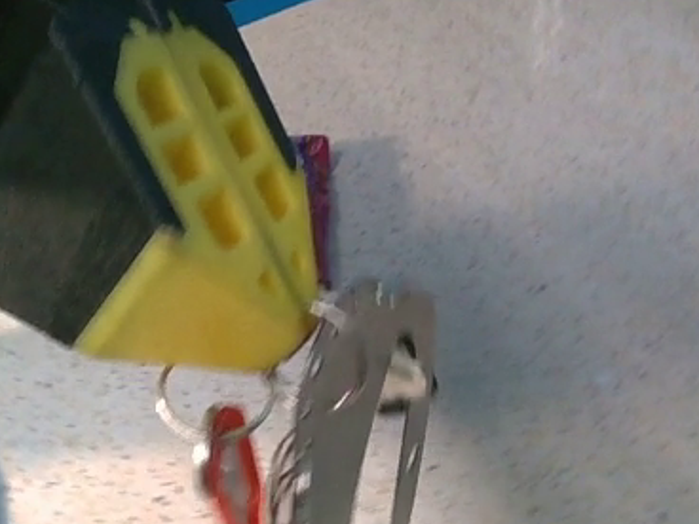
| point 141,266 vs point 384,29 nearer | Point 141,266. |
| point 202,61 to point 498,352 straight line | 10.9 inches. |
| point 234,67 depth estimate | 5.9 inches. |
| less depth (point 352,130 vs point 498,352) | Point 498,352. |
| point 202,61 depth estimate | 5.5 inches. |
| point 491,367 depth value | 14.9 inches. |
